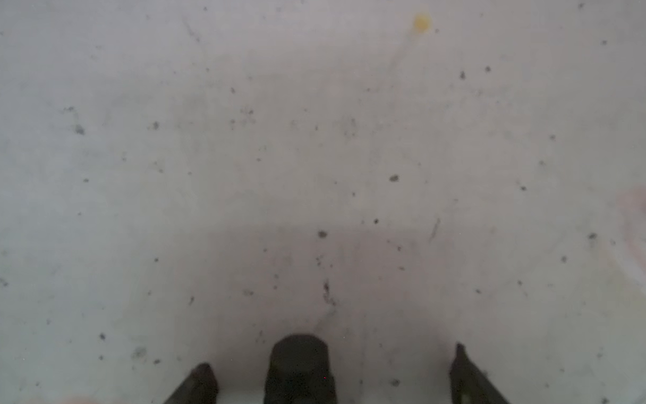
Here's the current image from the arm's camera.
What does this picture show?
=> It shows a speckled, light-coloured surface with dark parts, likely of a gripper, sticking in from the bottom edge.
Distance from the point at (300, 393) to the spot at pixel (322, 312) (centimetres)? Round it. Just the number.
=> 2
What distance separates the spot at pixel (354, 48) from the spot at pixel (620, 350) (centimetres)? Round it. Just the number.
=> 10
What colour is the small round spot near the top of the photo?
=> It is yellow.
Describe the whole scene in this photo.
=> A pale, greyish surface fills the view, scattered with many small dark specks and a few faint marks. Three dark shapes, probably parts of the gripper, poke in along the bottom edge. There is also a small round spot near the top and a faint pinkish mark at the right edge.
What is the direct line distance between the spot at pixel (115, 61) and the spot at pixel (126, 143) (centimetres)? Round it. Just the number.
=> 2
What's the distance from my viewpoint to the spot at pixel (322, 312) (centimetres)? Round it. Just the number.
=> 10
